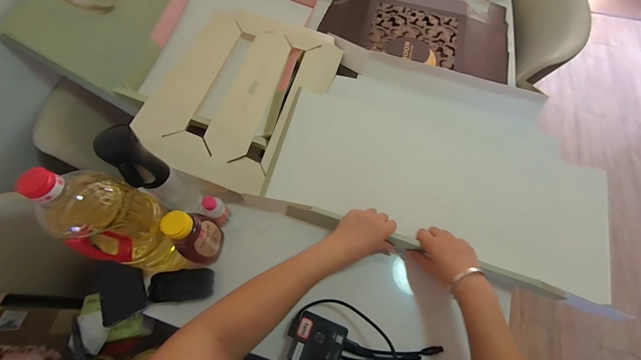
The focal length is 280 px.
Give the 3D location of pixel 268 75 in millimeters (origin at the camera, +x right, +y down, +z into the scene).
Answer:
(-113, -225, 607)

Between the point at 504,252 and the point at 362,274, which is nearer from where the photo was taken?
the point at 362,274

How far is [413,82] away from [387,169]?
8.87 inches

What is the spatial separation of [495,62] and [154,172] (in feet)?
2.674

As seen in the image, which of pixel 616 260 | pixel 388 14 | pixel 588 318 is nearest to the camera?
pixel 388 14

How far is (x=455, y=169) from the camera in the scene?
2.375 ft

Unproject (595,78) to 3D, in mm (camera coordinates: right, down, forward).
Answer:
(1758, -654, 1842)

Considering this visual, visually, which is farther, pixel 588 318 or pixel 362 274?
pixel 588 318

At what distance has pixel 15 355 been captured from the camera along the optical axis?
46.4cm

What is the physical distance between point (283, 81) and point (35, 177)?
0.446 meters

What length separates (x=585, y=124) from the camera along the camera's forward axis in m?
1.606

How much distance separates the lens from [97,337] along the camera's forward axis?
570mm

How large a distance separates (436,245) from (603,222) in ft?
1.118

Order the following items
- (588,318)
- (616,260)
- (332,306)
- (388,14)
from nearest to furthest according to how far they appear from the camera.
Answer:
1. (332,306)
2. (388,14)
3. (588,318)
4. (616,260)

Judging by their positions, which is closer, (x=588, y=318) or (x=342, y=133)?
(x=342, y=133)

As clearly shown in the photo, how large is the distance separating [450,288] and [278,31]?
640mm

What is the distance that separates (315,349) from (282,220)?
0.774 ft

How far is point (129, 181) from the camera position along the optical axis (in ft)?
1.300

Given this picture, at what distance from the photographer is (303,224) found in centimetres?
56.7

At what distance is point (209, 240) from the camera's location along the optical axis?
19.22 inches

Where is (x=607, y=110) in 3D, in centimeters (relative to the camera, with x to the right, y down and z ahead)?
(155.5, -37.8, 155.7)

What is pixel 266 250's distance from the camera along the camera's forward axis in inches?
21.77

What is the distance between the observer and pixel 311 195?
2.465 ft
